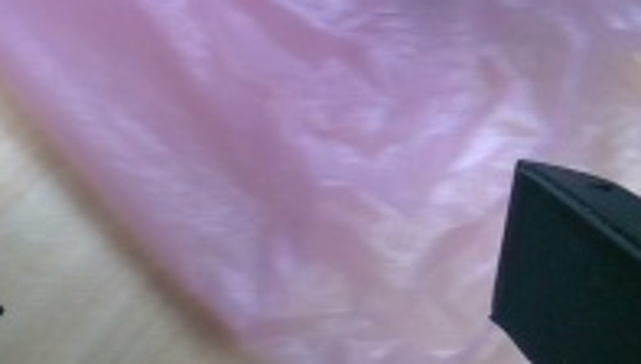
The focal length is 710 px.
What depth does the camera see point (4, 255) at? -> 4.9 in
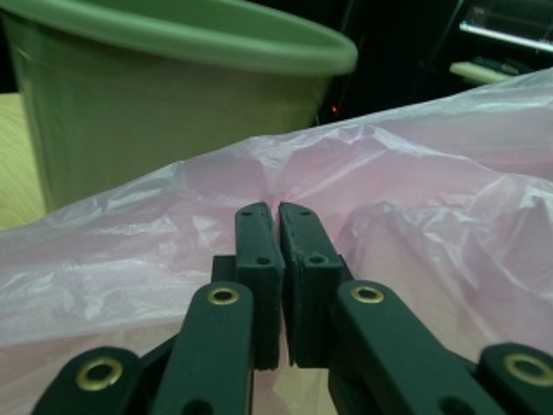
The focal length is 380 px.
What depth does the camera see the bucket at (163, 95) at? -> 6.8 in
